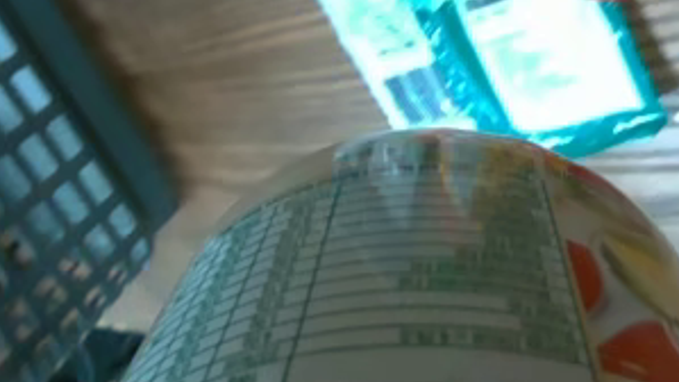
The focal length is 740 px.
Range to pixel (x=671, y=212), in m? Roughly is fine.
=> 0.31 meters
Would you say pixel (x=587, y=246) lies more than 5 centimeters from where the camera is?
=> yes
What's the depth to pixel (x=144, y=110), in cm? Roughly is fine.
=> 52 centimeters
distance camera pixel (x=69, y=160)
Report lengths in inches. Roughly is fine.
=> 20 inches
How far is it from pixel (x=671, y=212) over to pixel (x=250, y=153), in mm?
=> 266 millimeters
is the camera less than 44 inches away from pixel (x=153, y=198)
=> yes
